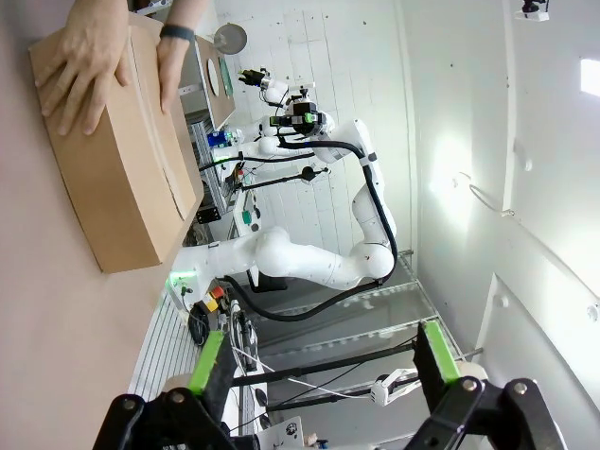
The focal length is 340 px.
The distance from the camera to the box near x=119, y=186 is 39 cm.
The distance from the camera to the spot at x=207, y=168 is 190 cm.
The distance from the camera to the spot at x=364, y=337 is 361 cm.
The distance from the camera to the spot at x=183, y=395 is 9 cm.
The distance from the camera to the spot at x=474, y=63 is 225 cm.
